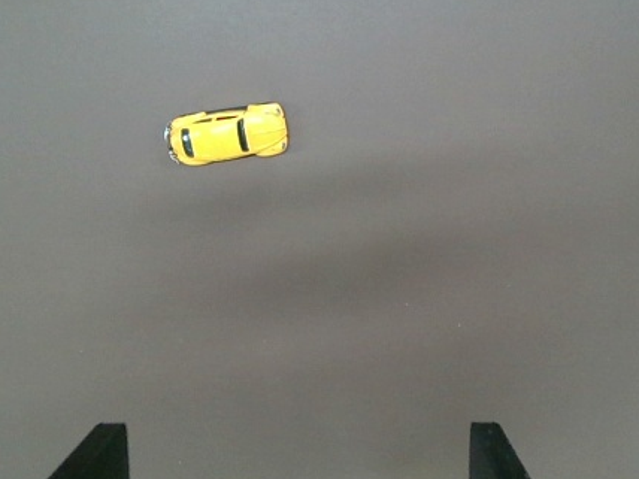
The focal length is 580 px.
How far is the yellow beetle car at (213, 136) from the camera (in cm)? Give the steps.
Actual size ~ 11.0 cm
Edges: (167, 143), (287, 127)
Apparent size = sqrt((287 - 167)**2 + (143 - 127)**2) = 121 px
Distance from the camera = focal length * actual size / apparent size = 580 * 11.0 / 121 = 52.7 cm
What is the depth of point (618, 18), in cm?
52.4
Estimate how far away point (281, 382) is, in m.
0.615
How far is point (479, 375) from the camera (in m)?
0.622
